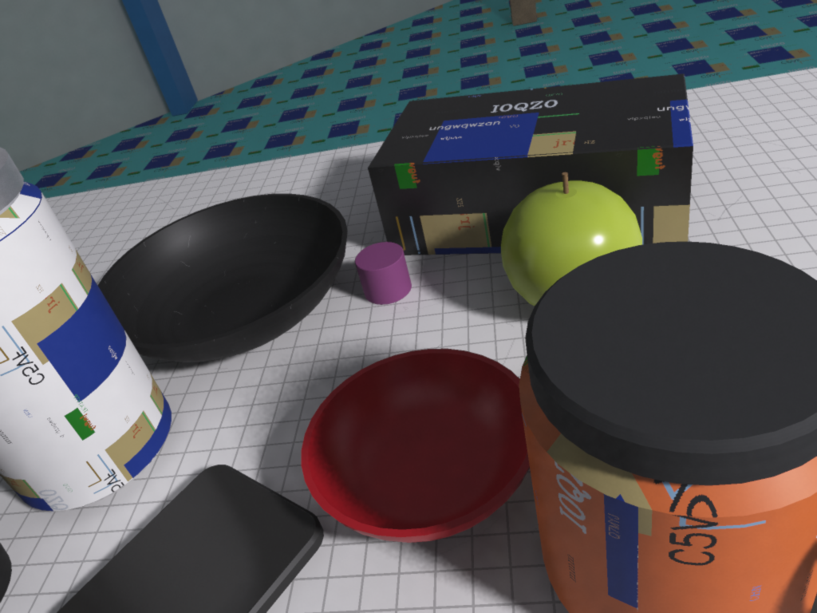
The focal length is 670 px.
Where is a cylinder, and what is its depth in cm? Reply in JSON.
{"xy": [383, 273], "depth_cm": 37.2}
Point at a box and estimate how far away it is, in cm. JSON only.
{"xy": [526, 147], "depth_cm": 36.5}
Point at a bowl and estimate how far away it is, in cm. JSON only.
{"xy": [417, 445], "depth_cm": 29.3}
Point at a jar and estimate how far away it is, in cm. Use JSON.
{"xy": [676, 431], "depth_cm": 14.7}
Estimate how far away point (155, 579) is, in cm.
26.1
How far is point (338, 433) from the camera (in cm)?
29.2
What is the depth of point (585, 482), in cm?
16.5
